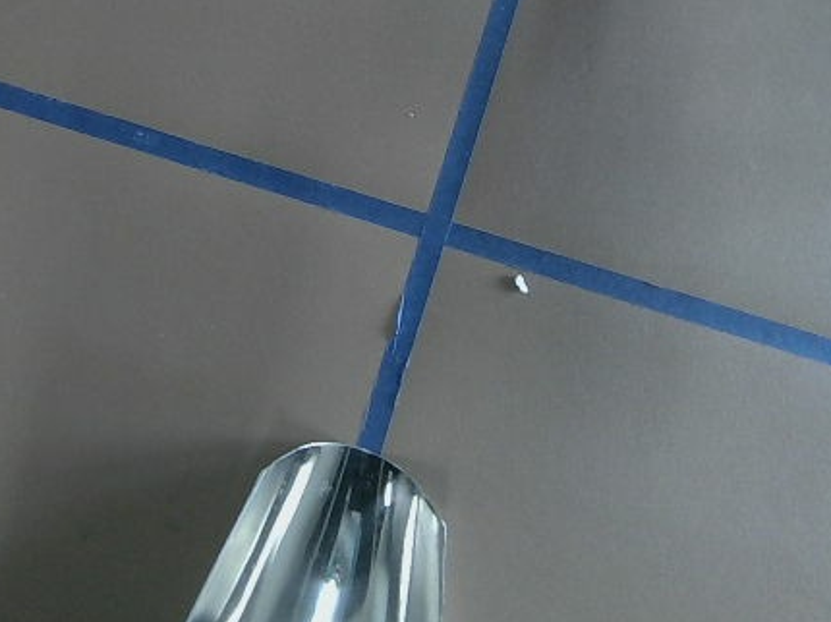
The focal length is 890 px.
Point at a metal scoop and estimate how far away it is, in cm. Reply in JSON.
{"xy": [331, 563], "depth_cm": 31.8}
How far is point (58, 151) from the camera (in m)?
0.35
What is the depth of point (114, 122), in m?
0.35
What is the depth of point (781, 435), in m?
0.35
